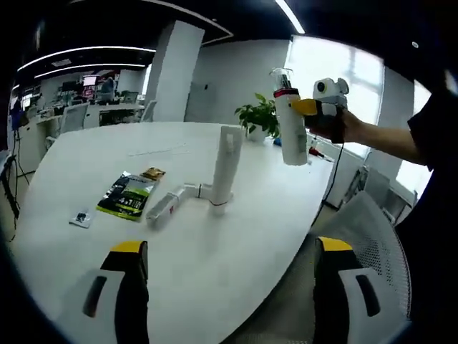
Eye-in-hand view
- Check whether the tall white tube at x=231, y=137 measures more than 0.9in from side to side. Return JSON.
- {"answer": true}
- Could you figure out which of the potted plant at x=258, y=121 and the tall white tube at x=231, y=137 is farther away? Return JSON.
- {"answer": "potted plant"}
